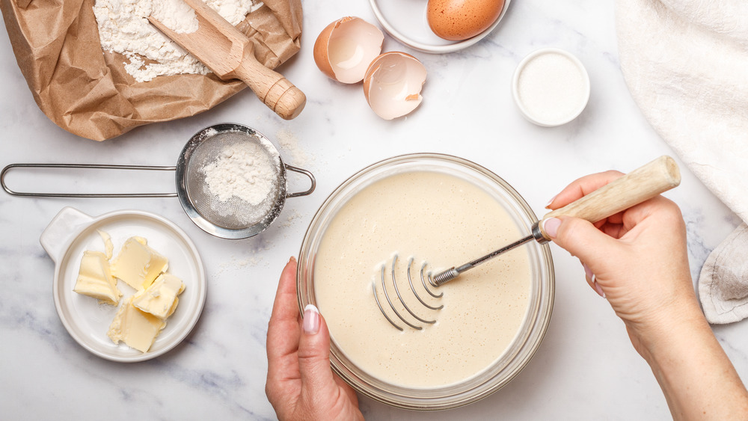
**Determine the physical width of the cracked eggshell at (347,48).**
roughly 1.8 inches

**How wide is the small white bowl at (550,87), for grasping purposes?**
roughly 2.3 inches

**What does the glass mixing bowl at (530,317) measure across?**
roughly 7.1 inches

**I'm curious how wide the white ceramic plate at (101,315) is.**
roughly 4.5 inches

